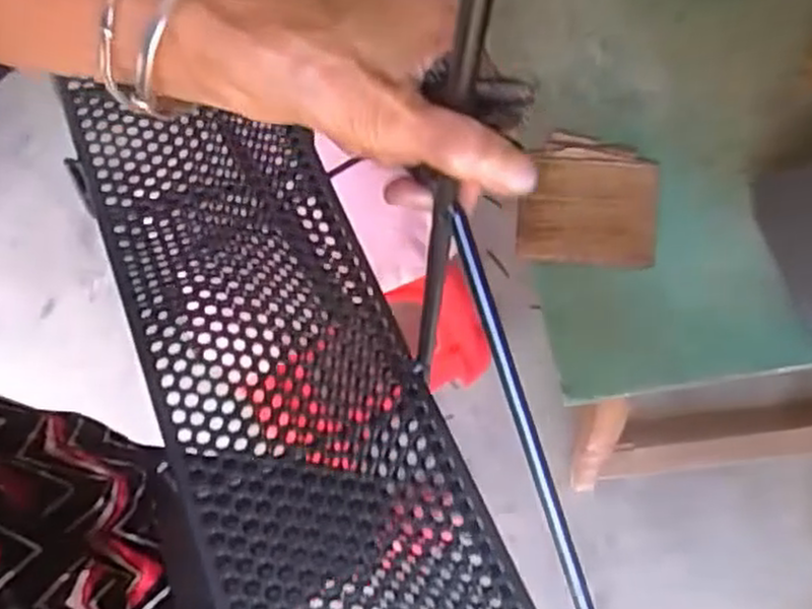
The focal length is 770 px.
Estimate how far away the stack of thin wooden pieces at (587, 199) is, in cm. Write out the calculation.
Edges: (518, 201), (658, 201)
Actual span: about 14.3 cm
Span in pixels = 658 - 518 = 140 px
Depth = focal length * actual span / span in pixels = 770 * 14.3 / 140 = 78.7 cm
